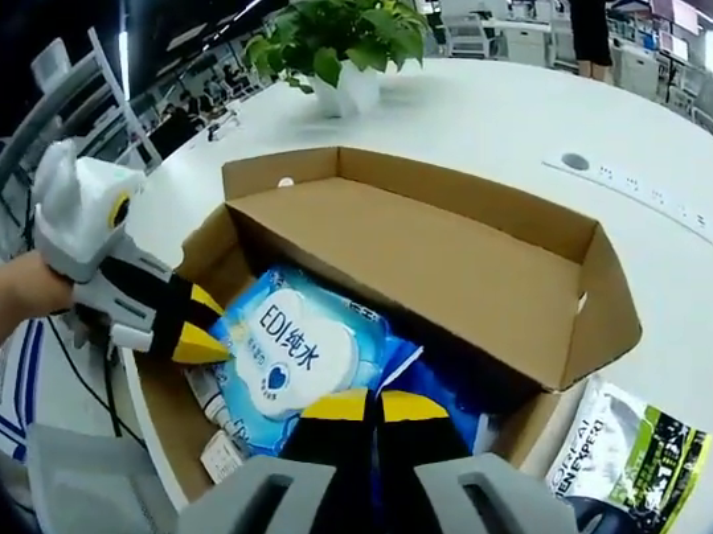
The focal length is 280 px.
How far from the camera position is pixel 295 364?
150 mm

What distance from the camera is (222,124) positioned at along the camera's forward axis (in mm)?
960

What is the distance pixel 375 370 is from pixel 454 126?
0.409 meters

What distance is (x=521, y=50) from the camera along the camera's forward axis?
170.8 cm

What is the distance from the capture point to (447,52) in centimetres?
234.1

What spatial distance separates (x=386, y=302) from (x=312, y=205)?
140 mm

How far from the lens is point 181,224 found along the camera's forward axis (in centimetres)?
48.7

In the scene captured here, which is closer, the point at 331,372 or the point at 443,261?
the point at 331,372

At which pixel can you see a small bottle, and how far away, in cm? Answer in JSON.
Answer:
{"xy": [210, 402], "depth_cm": 18.4}

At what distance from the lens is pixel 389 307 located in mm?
130

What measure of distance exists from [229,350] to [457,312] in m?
0.169

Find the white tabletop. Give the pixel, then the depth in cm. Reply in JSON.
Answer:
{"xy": [504, 127], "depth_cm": 35.1}

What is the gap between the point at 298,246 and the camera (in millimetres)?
167

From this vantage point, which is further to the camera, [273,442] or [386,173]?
[386,173]

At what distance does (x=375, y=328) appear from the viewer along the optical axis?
13.9 cm

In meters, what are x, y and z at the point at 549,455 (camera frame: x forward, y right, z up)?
(0.115, 0.121, -0.122)

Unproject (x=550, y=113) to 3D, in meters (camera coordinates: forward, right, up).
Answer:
(0.352, 0.343, 0.280)

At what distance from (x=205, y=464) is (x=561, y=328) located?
0.212 m

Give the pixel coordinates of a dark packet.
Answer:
(630, 465)

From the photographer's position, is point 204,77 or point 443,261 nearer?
point 443,261
